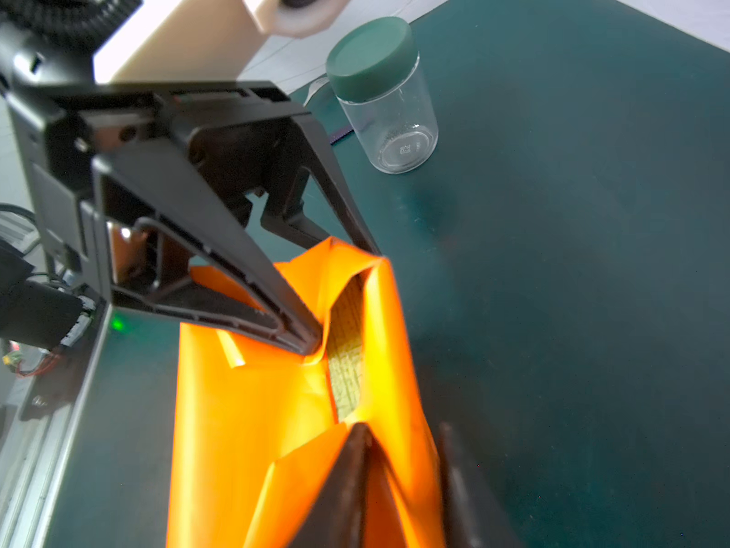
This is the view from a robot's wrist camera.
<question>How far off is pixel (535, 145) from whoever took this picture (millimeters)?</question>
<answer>294</answer>
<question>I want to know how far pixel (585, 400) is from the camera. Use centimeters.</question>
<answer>18.5</answer>
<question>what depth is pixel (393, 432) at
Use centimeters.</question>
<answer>8.7</answer>
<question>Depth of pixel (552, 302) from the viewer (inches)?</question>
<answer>8.7</answer>
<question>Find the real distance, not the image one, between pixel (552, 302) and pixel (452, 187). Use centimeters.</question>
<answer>14.7</answer>
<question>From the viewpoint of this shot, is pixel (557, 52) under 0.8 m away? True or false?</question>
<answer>true</answer>
